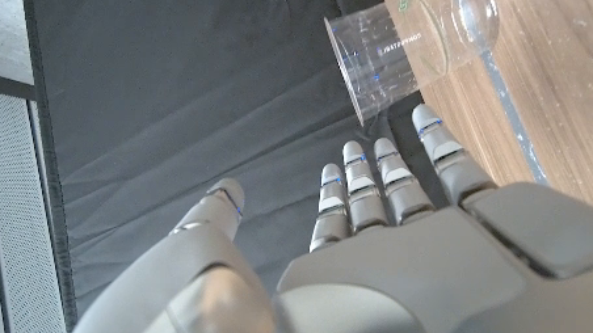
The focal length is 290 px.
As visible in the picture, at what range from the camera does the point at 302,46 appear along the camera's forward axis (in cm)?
58.5

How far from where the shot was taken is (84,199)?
71.5 cm

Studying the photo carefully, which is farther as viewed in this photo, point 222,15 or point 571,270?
point 222,15

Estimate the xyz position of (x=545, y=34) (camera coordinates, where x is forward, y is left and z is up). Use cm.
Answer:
(16.7, -15.4, 7.5)

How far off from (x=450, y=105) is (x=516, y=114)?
14.9 cm

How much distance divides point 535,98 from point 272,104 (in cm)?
45.8

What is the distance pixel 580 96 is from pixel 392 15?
132mm

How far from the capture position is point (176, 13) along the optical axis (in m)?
0.695

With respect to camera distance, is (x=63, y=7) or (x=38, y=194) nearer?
(x=63, y=7)

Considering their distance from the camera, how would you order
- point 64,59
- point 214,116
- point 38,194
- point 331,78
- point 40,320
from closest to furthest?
point 331,78 → point 214,116 → point 64,59 → point 40,320 → point 38,194

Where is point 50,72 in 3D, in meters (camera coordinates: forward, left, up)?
(0.804, 0.639, 0.227)

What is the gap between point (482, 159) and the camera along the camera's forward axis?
332 mm

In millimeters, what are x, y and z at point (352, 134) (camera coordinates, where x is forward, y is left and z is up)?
(536, -105, 56)

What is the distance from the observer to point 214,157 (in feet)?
2.037

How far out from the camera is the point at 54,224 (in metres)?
0.733

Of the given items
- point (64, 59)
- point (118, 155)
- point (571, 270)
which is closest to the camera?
point (571, 270)

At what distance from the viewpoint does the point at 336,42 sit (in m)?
0.226

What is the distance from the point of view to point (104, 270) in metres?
0.675

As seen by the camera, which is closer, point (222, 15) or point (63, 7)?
point (222, 15)

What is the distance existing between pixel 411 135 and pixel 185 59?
1.686ft

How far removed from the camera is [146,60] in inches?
27.84

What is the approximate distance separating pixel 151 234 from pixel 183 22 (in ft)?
1.447

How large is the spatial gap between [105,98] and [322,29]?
542mm
